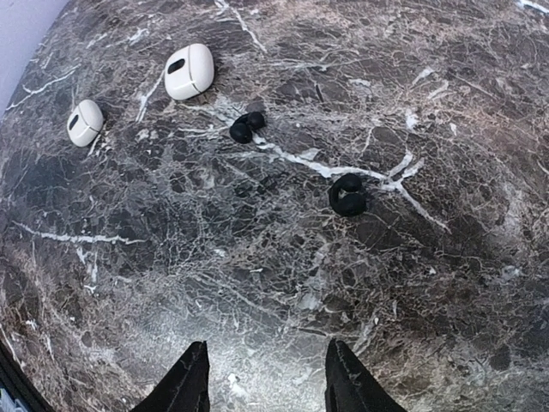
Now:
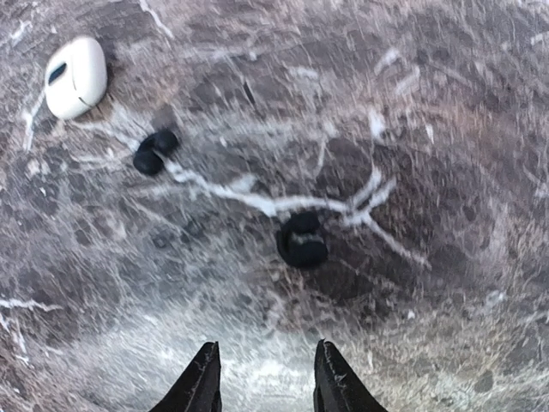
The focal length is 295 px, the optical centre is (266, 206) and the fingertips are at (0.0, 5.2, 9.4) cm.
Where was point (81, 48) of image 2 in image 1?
[196, 50]
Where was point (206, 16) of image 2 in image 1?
[290, 38]
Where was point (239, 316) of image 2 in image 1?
[292, 253]
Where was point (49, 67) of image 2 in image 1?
[168, 61]
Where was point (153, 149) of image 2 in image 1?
[246, 122]
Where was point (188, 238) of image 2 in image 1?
[262, 189]
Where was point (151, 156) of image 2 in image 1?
[244, 127]
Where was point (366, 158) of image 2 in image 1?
[401, 142]
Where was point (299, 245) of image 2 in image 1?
[345, 196]
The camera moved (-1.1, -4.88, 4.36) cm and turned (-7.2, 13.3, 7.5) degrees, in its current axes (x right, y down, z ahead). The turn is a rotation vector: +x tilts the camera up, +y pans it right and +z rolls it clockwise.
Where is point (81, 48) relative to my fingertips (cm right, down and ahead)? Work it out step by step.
In image 1: (196, 50)
Lens distortion: too large to triangulate
Estimated depth ≈ 13.9 cm
Right of the camera ≈ -11.5 cm
Down from the camera ≈ -9.8 cm
From the fingertips = (right, down, depth) - fingertips = (-11.5, -9.8, 13.9) - (0.0, 5.2, 9.4) = (-11.5, -15.0, 4.5) cm
If I closed now, would that point be between the fingertips? no
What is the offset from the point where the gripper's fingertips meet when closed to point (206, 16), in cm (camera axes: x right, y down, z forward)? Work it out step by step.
In image 1: (290, 38)
Lens distortion: noticeable, but triangulation still works here
Without the rotation = (290, 38) rotated by (7.2, -13.3, -7.5) degrees = (193, -16)
Disparity in y = -16 - 16 = -32 px
Pixels from centre = -16 - 206 = -222 px
Depth = (focal length × move down - pixels from centre × move ahead) / disparity = (295 × (-4.88) - (-222) × 4.36) / (-32) = (-1439.6 - (-967.92)) / (-32) = -471.68 / (-32) = 14.7 cm
Right of the camera ≈ -3.6 cm
Down from the camera ≈ -11.2 cm
From the fingertips = (right, down, depth) - fingertips = (-3.6, -11.2, 14.7) - (0.0, 5.2, 9.4) = (-3.6, -16.4, 5.3) cm
If I closed now, would that point be between the fingertips? no
